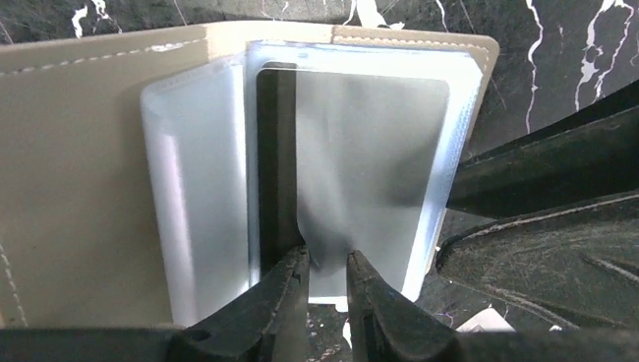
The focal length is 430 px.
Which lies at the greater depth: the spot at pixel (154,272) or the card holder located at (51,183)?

the spot at pixel (154,272)

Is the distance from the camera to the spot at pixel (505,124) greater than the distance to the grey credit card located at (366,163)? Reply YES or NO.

YES

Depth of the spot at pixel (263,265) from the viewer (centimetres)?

approximately 14.2 cm

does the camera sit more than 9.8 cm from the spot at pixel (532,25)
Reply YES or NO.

YES

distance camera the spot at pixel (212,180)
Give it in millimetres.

approximately 119 mm

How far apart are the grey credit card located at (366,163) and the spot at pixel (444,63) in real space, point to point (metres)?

approximately 0.036 m

